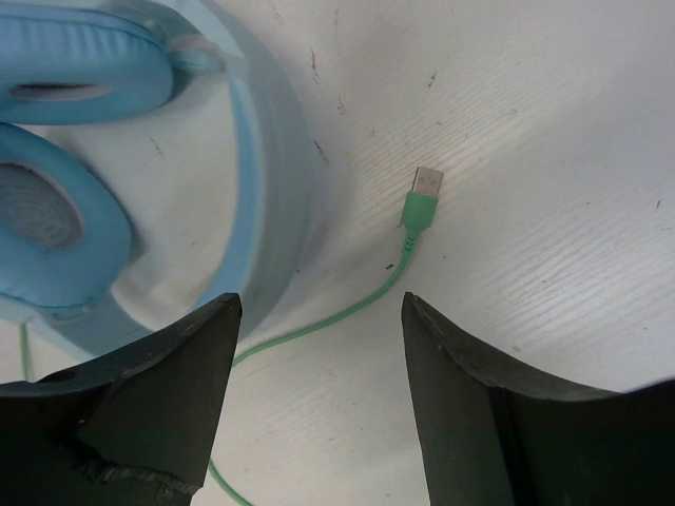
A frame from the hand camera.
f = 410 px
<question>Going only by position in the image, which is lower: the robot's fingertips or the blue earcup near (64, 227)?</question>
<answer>In the image, the robot's fingertips appear lower than the blue earcup near (64, 227).</answer>
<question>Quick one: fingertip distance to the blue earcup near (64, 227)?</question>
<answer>Roughly 156 millimeters.</answer>
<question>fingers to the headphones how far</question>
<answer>I estimate 134 millimeters.</answer>
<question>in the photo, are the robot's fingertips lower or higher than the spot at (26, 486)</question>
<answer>The robot's fingertips are higher in the photo.</answer>
